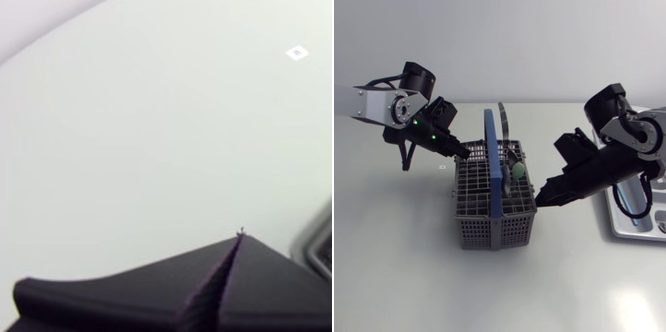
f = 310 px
Depth of point x=258, y=172 from the viewer in cm? Write numbers in words. Twenty-one centimetres
Tell me: point x=217, y=176 or point x=68, y=147, which is nearer the camera? Point x=217, y=176
closest to cam between point x=249, y=137 and point x=220, y=21? Point x=249, y=137
